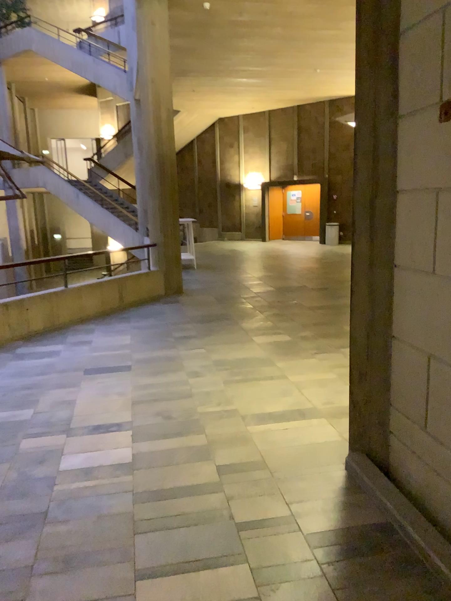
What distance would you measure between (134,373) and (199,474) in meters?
1.93

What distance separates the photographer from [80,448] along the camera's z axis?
3.32m

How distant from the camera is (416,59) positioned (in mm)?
2377

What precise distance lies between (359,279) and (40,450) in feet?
7.65

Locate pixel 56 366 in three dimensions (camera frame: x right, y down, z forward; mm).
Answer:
(-1680, 724, 4992)

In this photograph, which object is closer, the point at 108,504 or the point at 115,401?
the point at 108,504

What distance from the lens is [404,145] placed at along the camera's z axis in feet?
8.38

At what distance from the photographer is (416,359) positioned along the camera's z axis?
8.54 ft

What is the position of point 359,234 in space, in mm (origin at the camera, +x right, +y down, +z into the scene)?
(773, -339, 2863)

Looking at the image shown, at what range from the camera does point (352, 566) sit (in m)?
2.20

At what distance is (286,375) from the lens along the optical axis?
4535 mm

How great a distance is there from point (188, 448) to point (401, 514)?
1389mm

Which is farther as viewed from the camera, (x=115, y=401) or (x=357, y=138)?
(x=115, y=401)

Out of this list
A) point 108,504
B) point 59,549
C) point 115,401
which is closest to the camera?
point 59,549

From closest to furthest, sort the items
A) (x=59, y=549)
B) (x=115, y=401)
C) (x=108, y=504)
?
1. (x=59, y=549)
2. (x=108, y=504)
3. (x=115, y=401)

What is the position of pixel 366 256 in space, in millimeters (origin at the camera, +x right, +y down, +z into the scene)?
(811, -217, 2855)

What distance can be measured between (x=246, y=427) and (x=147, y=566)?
144 centimetres

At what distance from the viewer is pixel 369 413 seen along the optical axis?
2998 millimetres

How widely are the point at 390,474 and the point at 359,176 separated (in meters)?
1.72

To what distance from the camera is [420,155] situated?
2.42m

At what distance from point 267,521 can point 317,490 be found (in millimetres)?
387

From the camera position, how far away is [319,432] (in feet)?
11.3

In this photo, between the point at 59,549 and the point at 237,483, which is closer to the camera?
the point at 59,549
